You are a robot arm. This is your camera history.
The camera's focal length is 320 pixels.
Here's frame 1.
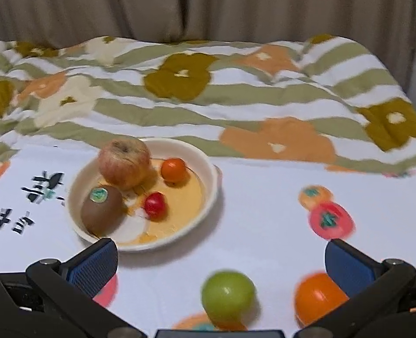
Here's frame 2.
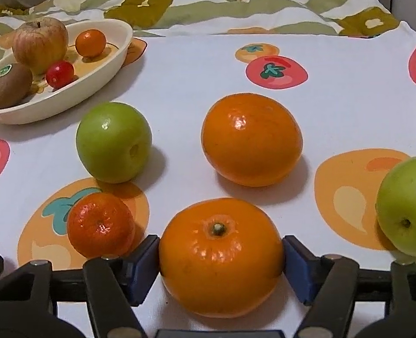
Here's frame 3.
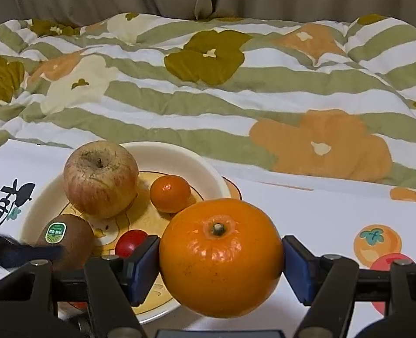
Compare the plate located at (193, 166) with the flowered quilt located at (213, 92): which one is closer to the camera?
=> The plate
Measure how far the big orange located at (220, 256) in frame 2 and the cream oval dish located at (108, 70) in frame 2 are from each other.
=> Around 9.1 inches
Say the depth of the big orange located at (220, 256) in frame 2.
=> Around 4.5 inches
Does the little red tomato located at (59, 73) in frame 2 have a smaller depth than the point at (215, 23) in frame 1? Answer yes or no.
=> Yes
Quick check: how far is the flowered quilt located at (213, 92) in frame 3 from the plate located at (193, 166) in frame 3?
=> Around 20.6 inches
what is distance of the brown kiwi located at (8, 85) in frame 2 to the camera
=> Around 11.0 inches
